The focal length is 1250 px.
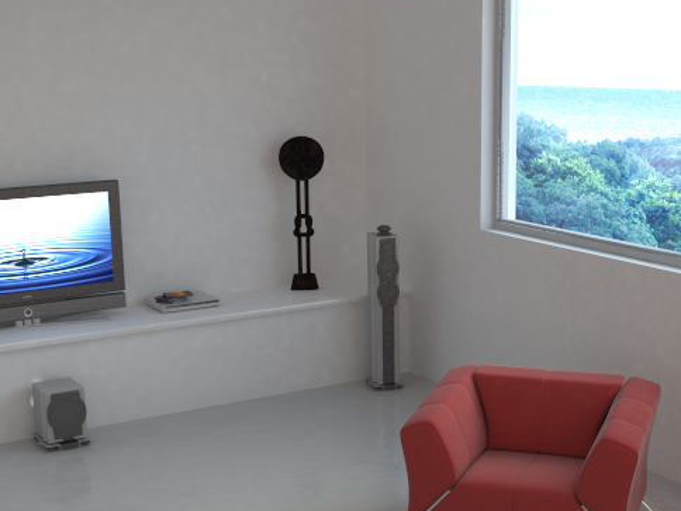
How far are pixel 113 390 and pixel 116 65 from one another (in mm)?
2202

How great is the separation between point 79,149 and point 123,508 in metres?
2.80

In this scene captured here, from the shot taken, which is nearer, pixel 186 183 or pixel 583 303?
pixel 583 303

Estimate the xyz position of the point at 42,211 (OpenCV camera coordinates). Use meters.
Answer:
(-1.95, -0.28, 8.21)

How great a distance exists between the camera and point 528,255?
26.3ft

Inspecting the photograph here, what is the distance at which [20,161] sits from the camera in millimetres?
8338

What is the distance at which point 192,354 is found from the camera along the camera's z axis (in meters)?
8.50

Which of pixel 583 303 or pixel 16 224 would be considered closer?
pixel 583 303

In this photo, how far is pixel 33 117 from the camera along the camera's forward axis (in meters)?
8.34

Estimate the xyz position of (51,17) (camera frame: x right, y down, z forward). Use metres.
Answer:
(-1.89, -1.55, 8.31)

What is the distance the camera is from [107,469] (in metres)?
7.40

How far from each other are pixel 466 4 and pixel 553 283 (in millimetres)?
1956

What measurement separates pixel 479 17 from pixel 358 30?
146cm

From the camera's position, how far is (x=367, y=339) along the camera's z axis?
9.20 m

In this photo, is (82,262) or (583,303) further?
(82,262)

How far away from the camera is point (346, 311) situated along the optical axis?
29.8 feet

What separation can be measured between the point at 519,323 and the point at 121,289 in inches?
107

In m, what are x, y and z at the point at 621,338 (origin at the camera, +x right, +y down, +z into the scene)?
(1.65, 0.49, 7.31)

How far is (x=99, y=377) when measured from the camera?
819 centimetres

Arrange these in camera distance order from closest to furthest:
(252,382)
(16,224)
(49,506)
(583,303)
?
(49,506), (583,303), (16,224), (252,382)

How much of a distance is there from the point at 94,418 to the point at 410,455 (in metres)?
2.92

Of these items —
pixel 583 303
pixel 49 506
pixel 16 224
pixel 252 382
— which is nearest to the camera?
pixel 49 506

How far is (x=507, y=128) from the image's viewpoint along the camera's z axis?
8285 mm
